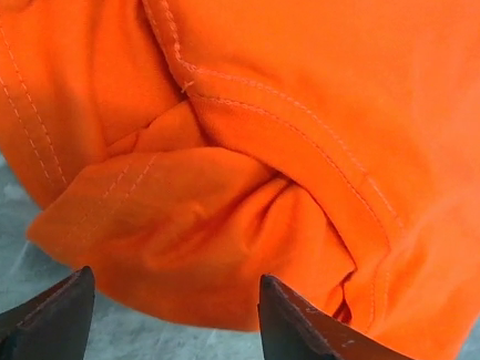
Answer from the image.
> Give me the depth of the orange cloth near <214, 125>.
[A] 34.1 centimeters
[B] 16.1 centimeters
B
> Exercise: find the lateral displacement from the fingertips to the orange cloth near <214, 125>.
Right by 1.3 centimeters.
